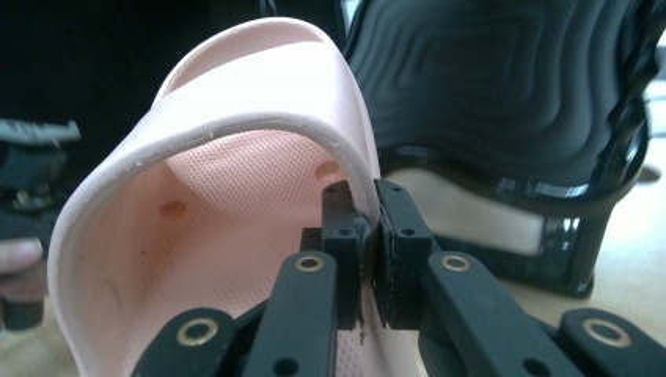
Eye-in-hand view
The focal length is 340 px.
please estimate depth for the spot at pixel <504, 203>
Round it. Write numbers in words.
Nine inches

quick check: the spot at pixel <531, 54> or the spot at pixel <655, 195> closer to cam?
The spot at pixel <531, 54>

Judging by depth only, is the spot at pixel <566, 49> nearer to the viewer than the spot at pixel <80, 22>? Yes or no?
Yes

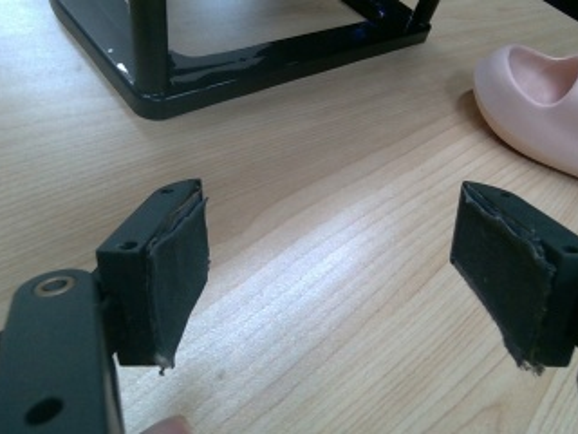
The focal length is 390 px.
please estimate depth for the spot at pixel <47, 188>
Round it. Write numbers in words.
Seven inches

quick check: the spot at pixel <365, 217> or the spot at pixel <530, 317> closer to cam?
The spot at pixel <530, 317>

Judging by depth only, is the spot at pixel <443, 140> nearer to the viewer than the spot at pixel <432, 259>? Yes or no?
No

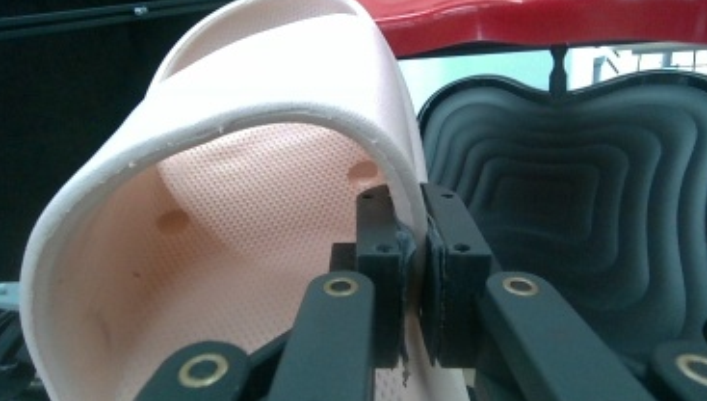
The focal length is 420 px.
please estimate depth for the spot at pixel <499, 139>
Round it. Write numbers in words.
Fifteen inches

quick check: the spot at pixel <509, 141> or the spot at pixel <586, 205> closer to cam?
The spot at pixel <586, 205>

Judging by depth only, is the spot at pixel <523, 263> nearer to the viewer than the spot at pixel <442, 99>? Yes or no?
Yes

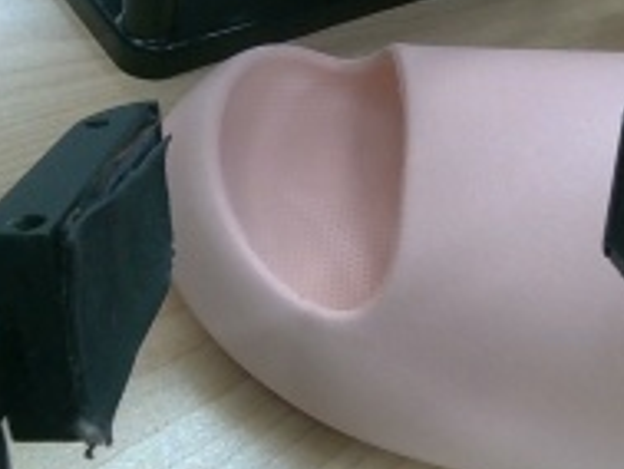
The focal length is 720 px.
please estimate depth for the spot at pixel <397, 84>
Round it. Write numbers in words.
Seven inches

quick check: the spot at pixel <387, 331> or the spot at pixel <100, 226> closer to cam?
The spot at pixel <100, 226>

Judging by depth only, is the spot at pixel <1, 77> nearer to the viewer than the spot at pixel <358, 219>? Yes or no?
No

